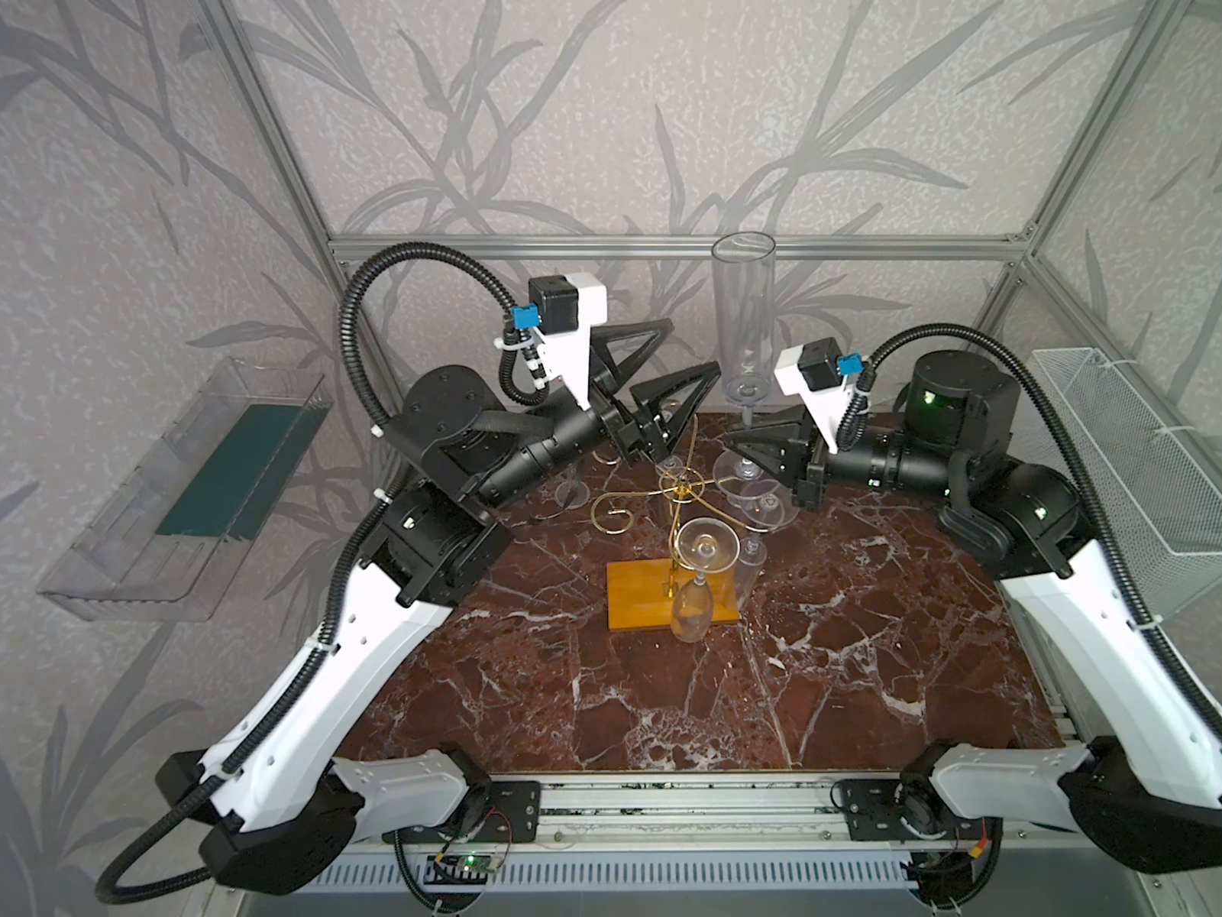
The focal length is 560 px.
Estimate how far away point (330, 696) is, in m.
0.38
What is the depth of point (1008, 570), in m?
0.42
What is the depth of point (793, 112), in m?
0.83
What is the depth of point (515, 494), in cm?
43.4
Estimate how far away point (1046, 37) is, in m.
0.76
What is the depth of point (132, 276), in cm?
62.2
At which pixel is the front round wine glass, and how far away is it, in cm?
(704, 545), 63.2 cm
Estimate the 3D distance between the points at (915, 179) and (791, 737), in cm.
88.7
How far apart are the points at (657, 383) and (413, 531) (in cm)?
20.5
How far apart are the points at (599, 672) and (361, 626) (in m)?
0.55
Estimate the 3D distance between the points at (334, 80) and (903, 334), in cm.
84.5
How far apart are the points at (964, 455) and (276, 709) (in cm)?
51.3
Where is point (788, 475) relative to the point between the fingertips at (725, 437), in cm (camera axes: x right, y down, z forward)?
5.4, 3.6, -2.9
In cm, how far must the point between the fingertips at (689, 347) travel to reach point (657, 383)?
7.3
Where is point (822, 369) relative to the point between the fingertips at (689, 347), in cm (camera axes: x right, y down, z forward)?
9.9, 2.4, -3.5
